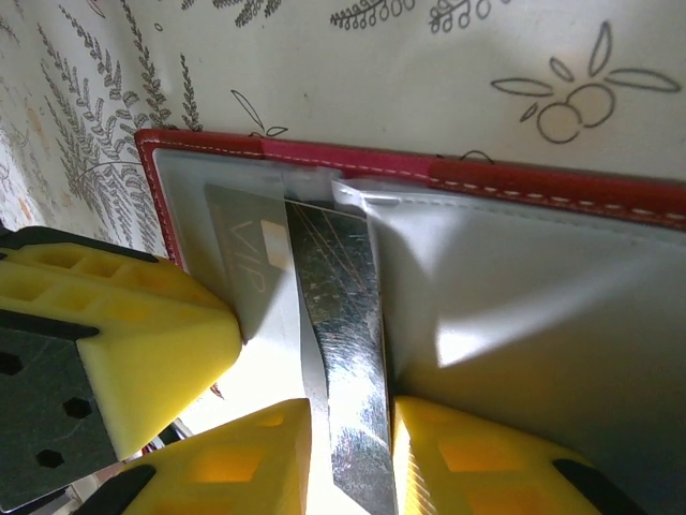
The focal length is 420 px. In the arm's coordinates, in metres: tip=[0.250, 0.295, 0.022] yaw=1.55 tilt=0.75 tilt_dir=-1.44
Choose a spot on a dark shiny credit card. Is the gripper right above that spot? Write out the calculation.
Dark shiny credit card: pixel (341, 343)
Where the gripper would land: (366, 403)
Offset right in the image ≈ -0.007 m
Offset up in the image ≈ 0.014 m
Image right, in the arm's axes = (cos(yaw), sin(yaw)) = (cos(1.55), sin(1.55)) = (0.021, 1.000)
Image up, in the arm's axes = (-sin(yaw), cos(yaw)) = (-1.000, 0.021)
Move = offset right * image right + offset up * image up = -0.007 * (0.021, 1.000) + 0.014 * (-1.000, 0.021) = (-0.014, -0.007) m
Goal = tip + move = (0.250, 0.295) + (-0.014, -0.007) = (0.236, 0.288) m
Distance to move = sqrt((-0.014)^2 + (-0.007)^2) = 0.016 m
Lined up (within 0.02 m)? 0.016 < 0.02, so yes
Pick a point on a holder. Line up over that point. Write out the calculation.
Holder: pixel (557, 186)
Where the gripper would land: (366, 403)
Offset right in the image ≈ 0.027 m
Offset up in the image ≈ 0.059 m
Image right, in the arm's axes = (cos(yaw), sin(yaw)) = (cos(1.55), sin(1.55)) = (0.021, 1.000)
Image up, in the arm's axes = (-sin(yaw), cos(yaw)) = (-1.000, 0.021)
Move = offset right * image right + offset up * image up = 0.027 * (0.021, 1.000) + 0.059 * (-1.000, 0.021) = (-0.058, 0.028) m
Goal = tip + move = (0.250, 0.295) + (-0.058, 0.028) = (0.192, 0.323) m
Distance to move = sqrt((-0.058)^2 + 0.028^2) = 0.064 m
Lined up before the move (within 0.02 m)? 0.064 >= 0.02, so no
